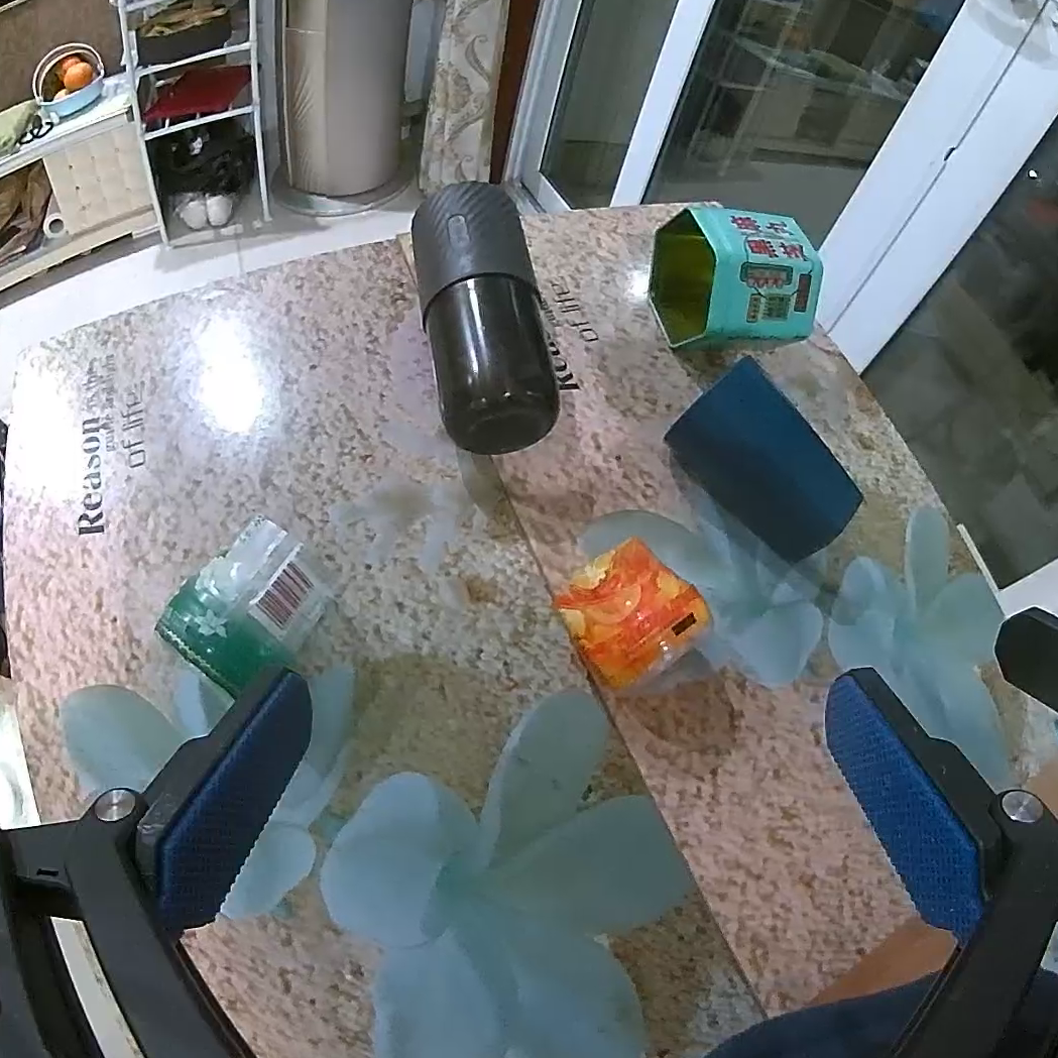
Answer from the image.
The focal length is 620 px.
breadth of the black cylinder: 0.071 meters
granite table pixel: (208, 389)
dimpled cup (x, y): Not found
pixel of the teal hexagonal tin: (738, 279)
